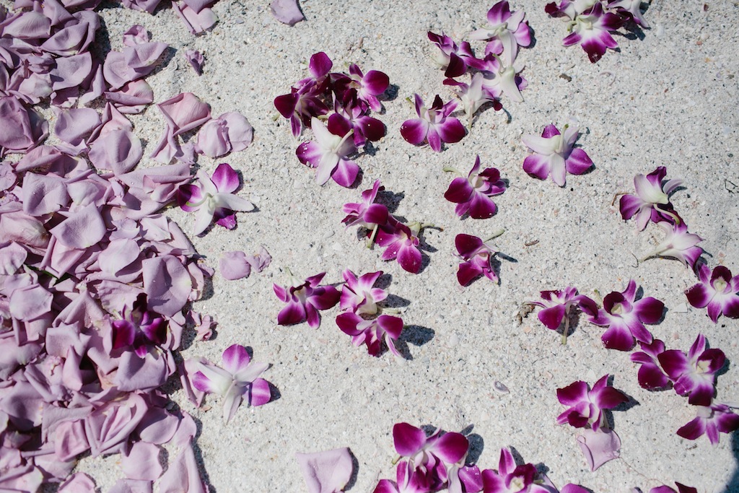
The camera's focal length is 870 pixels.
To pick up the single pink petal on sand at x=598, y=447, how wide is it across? ~3.3 cm.
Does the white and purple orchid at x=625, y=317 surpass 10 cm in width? Nope.
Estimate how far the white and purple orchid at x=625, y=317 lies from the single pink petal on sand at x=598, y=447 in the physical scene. ~11.1 cm.
